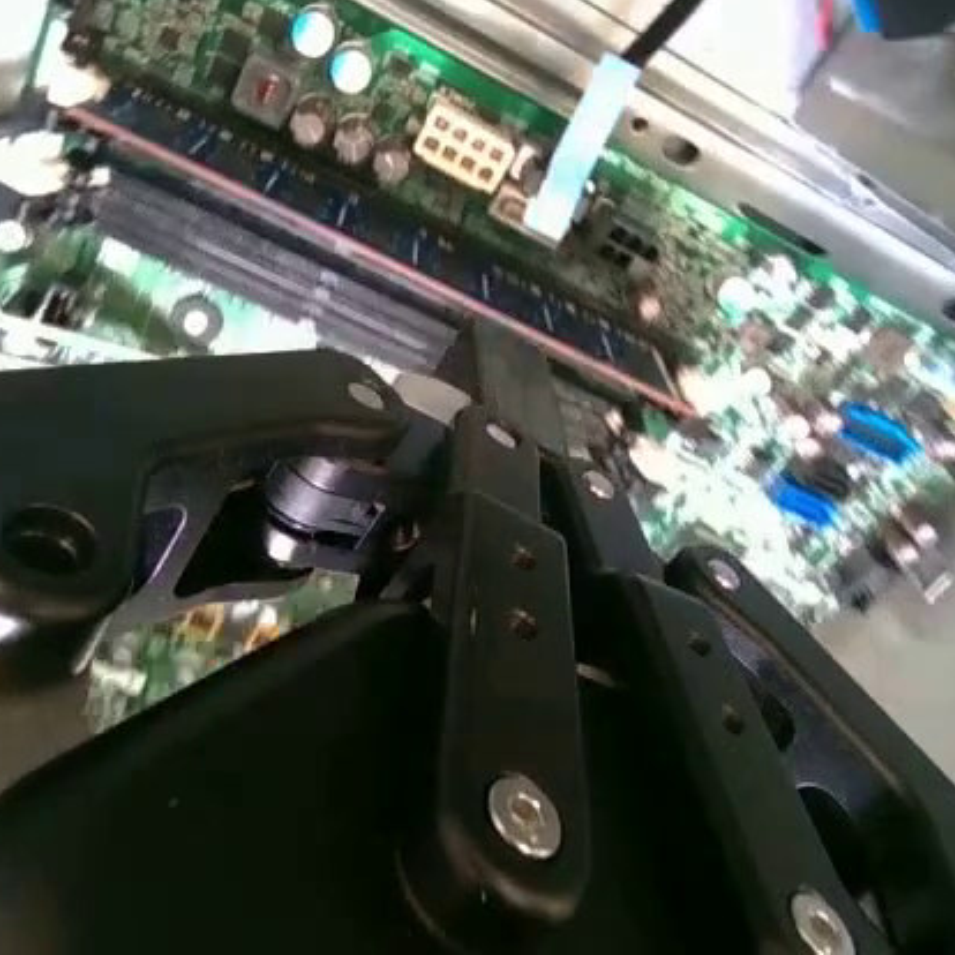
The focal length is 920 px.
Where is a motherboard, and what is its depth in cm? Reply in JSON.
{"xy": [296, 176], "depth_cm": 17.9}
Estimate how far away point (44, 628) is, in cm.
6.4
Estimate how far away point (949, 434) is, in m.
0.230
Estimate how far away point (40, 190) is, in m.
0.182
